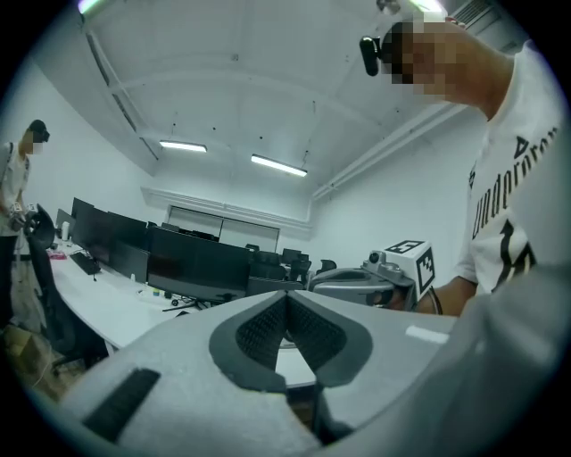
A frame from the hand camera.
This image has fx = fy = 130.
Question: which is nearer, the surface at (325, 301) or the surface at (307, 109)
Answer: surface at (325, 301)

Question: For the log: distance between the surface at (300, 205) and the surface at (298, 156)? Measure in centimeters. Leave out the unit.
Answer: 147

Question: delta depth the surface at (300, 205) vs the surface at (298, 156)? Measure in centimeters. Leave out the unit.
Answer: 99

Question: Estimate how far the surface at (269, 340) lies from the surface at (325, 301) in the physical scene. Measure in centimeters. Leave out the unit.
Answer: 5

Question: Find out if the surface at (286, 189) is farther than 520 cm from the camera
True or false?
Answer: False.

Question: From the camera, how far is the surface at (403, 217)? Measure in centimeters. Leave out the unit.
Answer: 160

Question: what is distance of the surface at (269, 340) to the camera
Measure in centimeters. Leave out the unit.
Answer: 8

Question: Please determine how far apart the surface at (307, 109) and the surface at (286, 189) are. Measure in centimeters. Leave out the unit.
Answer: 232

